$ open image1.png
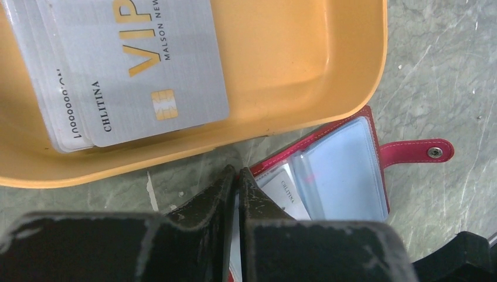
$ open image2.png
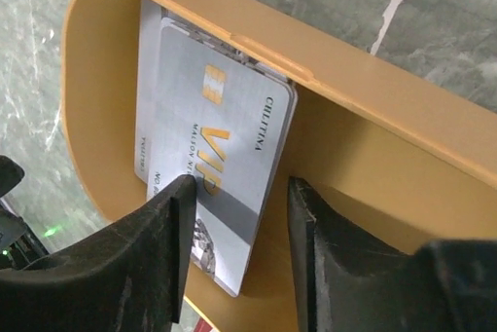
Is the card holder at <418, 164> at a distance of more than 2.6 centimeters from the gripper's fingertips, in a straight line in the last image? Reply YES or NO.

YES.

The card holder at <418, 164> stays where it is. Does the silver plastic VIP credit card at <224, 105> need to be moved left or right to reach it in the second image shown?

Right.

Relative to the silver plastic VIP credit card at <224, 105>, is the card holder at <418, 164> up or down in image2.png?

Down.

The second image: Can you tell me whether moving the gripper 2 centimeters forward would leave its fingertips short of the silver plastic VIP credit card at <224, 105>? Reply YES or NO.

NO.

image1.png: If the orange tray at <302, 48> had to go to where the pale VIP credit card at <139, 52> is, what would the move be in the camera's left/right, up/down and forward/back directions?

Left by 7.4 centimeters / down by 2.6 centimeters / back by 6.6 centimeters.

